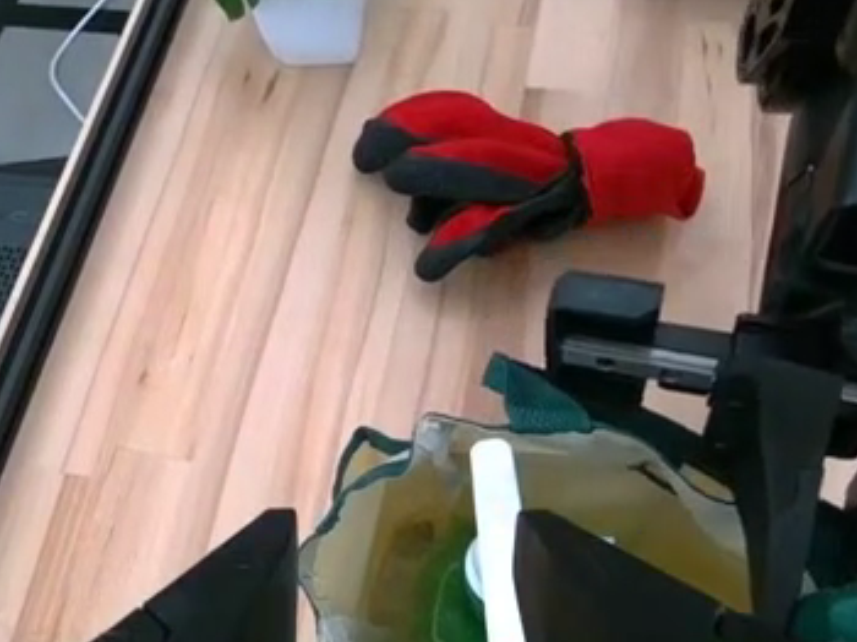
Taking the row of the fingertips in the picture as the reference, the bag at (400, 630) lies below it.
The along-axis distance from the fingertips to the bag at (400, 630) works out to 0.11 meters.
